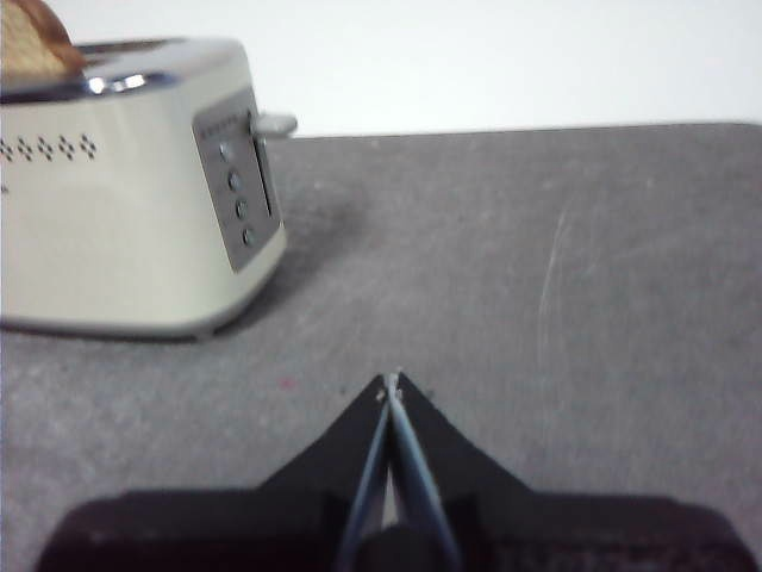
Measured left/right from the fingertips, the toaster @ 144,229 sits 5.8 in to the left.
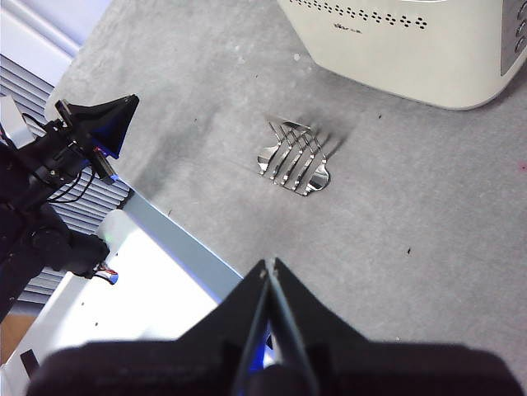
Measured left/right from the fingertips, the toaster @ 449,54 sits 5.9 in to the right.
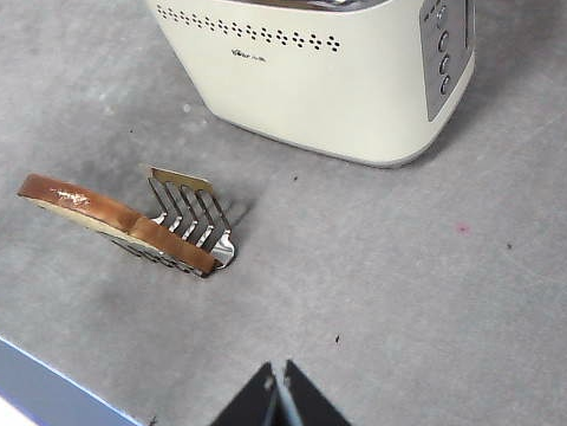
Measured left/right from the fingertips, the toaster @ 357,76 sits 2.1 in to the right.
